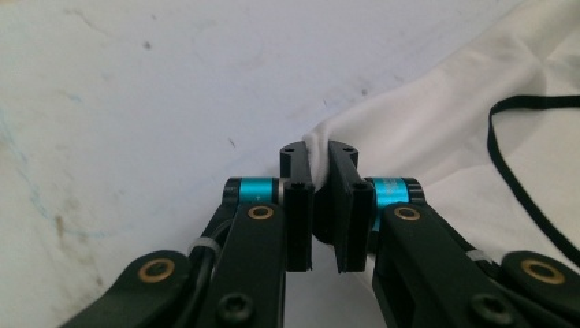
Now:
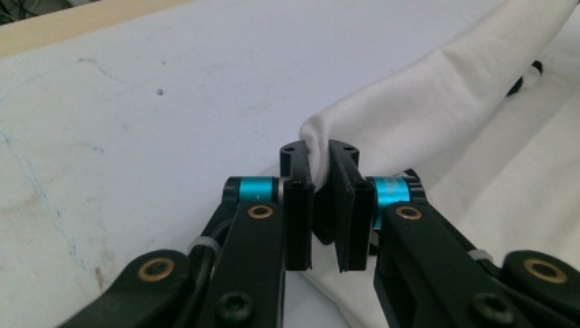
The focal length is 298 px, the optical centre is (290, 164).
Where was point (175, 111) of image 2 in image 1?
[161, 64]
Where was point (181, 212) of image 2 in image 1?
[156, 164]
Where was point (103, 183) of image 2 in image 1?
[76, 132]
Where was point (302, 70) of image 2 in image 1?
[303, 30]
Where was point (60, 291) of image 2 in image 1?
[15, 238]
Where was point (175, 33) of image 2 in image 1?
out of view
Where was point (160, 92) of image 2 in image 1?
[148, 45]
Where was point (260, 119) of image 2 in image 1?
[252, 75]
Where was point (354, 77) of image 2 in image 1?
[359, 38]
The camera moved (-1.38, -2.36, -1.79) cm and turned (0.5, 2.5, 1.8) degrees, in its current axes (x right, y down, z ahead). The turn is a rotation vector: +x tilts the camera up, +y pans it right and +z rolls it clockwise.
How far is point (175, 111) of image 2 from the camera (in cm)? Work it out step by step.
Same point in image 1: (161, 64)
Lens distortion: small
With the camera's turn undone = (161, 64) rotated by (-0.5, -2.5, -1.8) degrees = (143, 69)
Disparity in y = 69 - 111 = -42 px
Pixels from centre = 69 - 164 = -95 px
Depth = (focal length * move down - pixels from centre * move ahead) / disparity = (298 * (-2.36) - (-95) * (-1.79)) / (-42) = (-703.28 - 170.05) / (-42) = -873.33 / (-42) = 20.8 cm
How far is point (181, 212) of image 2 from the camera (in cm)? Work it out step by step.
Same point in image 1: (156, 164)
Lens distortion: small
With the camera's turn undone = (156, 164) rotated by (-0.5, -2.5, -1.8) degrees = (140, 171)
Disparity in x = 140 - 181 = -41 px
Pixels from centre = 140 - 290 = -150 px
Depth = (focal length * move right - pixels from centre * move ahead) / disparity = (298 * (-1.38) - (-150) * (-1.79)) / (-41) = (-411.24 - 268.5) / (-41) = -679.74 / (-41) = 16.6 cm
